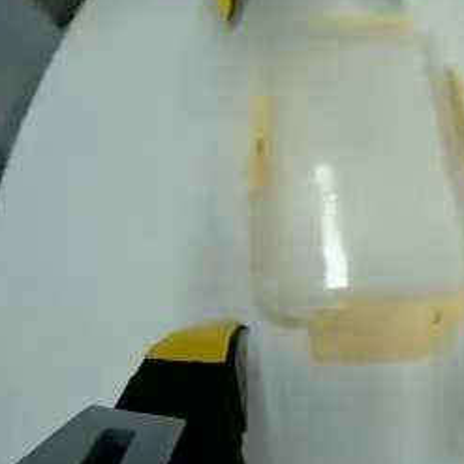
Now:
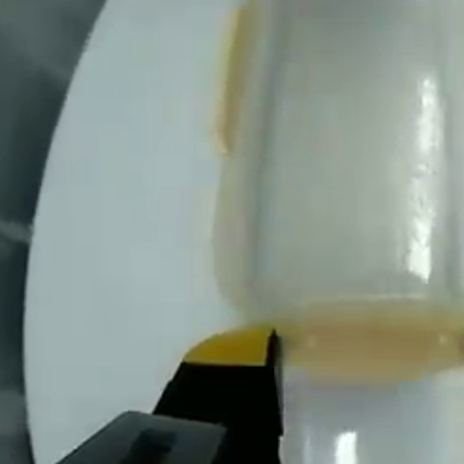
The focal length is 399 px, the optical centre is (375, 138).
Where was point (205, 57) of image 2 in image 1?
[149, 140]
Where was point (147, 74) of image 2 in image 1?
[86, 161]
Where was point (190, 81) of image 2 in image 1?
[133, 169]
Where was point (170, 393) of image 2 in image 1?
on the gripper
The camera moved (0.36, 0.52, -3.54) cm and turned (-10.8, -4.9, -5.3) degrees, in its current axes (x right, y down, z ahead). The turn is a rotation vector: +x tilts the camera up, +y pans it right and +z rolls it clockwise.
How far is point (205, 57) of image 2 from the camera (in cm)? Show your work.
Same point in image 1: (149, 140)
Lens distortion: too large to triangulate
Estimated depth ≈ 23.6 cm
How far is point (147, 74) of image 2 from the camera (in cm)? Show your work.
Same point in image 1: (86, 161)
Lens distortion: too large to triangulate
Estimated depth ≈ 22.8 cm
